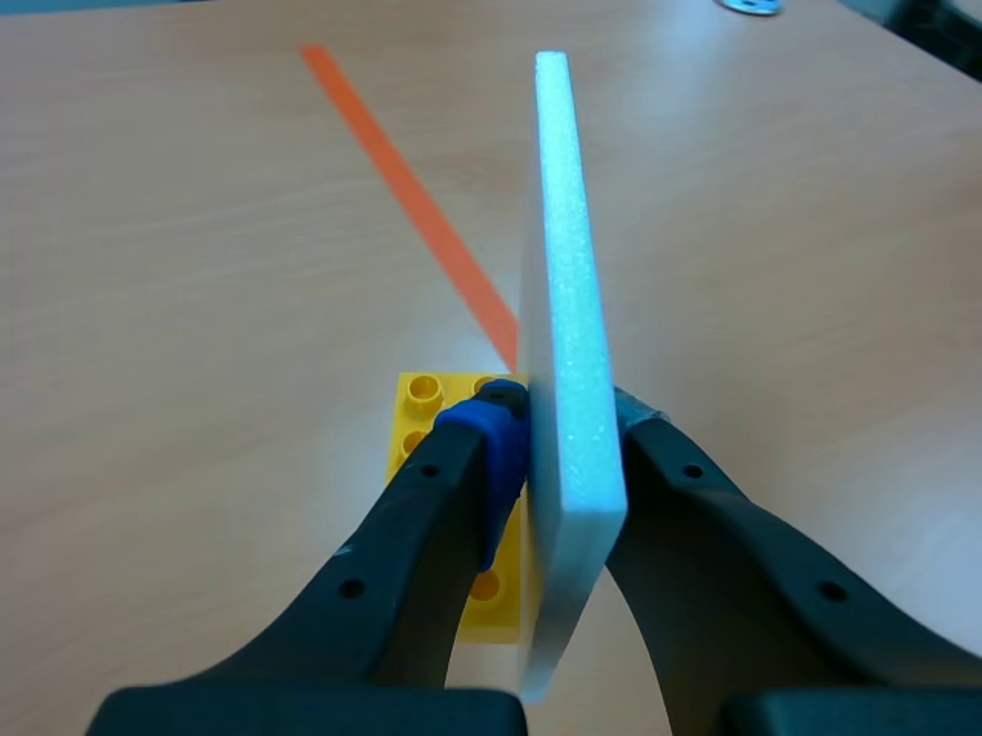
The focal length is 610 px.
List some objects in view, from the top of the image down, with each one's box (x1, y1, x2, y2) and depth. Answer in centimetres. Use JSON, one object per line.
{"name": "orange tape strip", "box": [301, 46, 519, 371], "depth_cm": 32.4}
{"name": "black object", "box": [89, 394, 982, 736], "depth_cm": 6.9}

